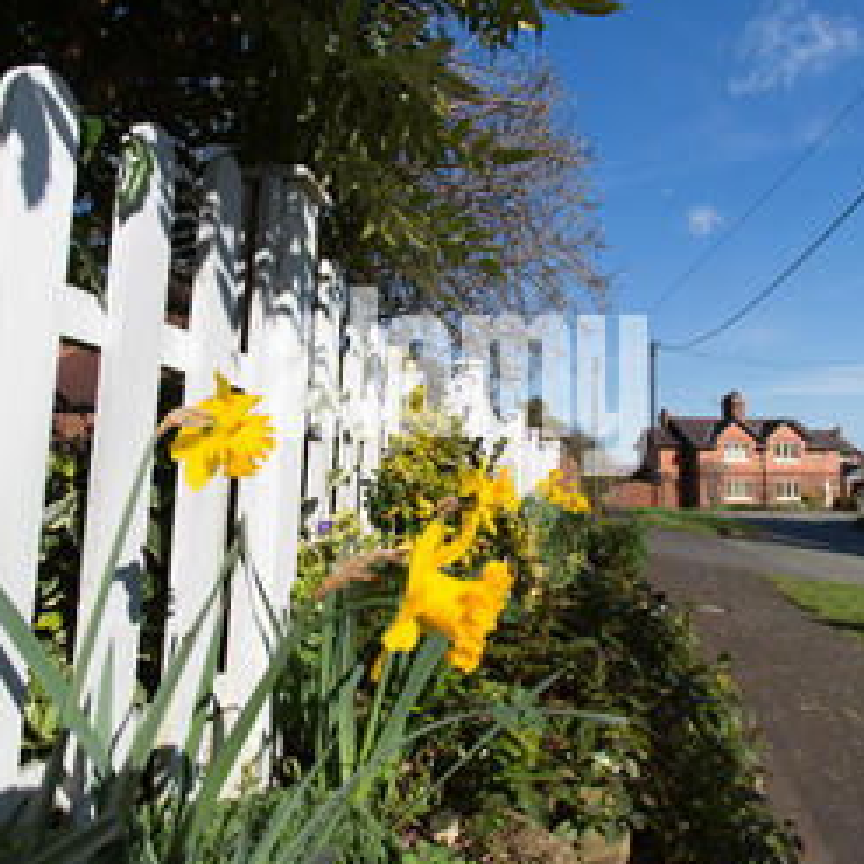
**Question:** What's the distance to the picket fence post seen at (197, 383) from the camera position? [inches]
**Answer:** roughly 55.3 inches

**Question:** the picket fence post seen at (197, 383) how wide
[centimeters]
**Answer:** roughly 7.6 centimeters

